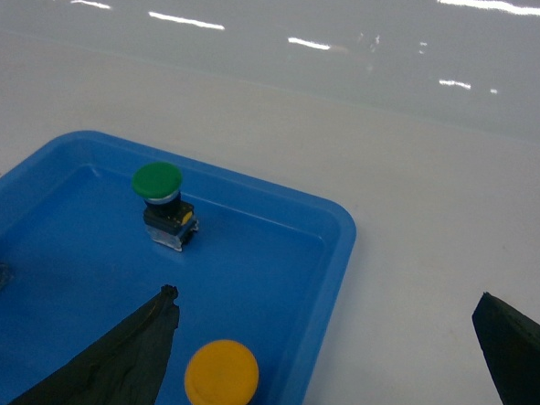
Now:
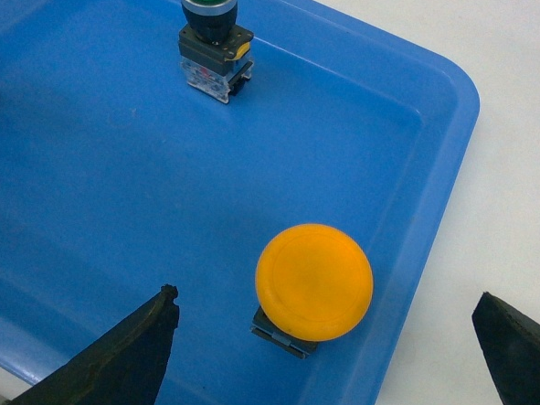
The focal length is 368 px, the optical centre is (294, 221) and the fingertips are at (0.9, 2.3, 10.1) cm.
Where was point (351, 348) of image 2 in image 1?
out of view
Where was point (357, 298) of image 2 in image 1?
[246, 384]
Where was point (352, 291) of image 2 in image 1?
[243, 379]
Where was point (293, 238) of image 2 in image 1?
[207, 351]
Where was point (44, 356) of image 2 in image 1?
out of view
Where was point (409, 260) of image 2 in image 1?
[307, 352]
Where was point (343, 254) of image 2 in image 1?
[237, 357]
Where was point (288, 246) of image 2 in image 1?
[203, 356]
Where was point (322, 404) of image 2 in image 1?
out of view
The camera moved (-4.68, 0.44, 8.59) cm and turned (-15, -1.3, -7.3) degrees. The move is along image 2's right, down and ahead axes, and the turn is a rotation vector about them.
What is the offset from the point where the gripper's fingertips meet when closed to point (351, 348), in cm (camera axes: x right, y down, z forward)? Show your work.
Same point in image 1: out of view, so can't triangulate
Estimated depth ≈ 15.7 cm
Right of the camera = (x − centre x) × depth / focal length = (351 − 294) × 15.7 / 368 = 2.4 cm
Down from the camera = (y − centre y) × depth / focal length = (348 − 221) × 15.7 / 368 = 5.4 cm
Offset = (right, down, depth) − fingertips = (2.4, 5.4, 15.7) − (0.9, 2.3, 10.1) = (1.5, 3.1, 5.6) cm
Would the fingertips close on that exact spot? no
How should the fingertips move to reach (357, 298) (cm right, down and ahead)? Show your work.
Same point in image 1: (246, 384)
Lens distortion: small
Without the rotation = (246, 384) rotated by (15, 1.3, 7.3) degrees = (245, 272)
Shift in x = 245 − 357 = -112 px
Pixels from centre = 245 − 294 = -49 px
Depth = (focal length × move right − pixels from centre × move ahead) / shift = (368 × (-4.68) − (-49) × 8.59) / (-112) = (-1722.24 − (-420.91)) / (-112) = -1301.33 / (-112) = 11.6 cm
Right of the camera = (x − centre x) × depth / focal length = (357 − 294) × 11.6 / 368 = 2.0 cm
Down from the camera = (y − centre y) × depth / focal length = (298 − 221) × 11.6 / 368 = 2.4 cm
Offset = (right, down, depth) − fingertips = (2.0, 2.4, 11.6) − (0.9, 2.3, 10.1) = (1.1, 0.1, 1.5) cm
Would the fingertips close on that exact spot? maybe
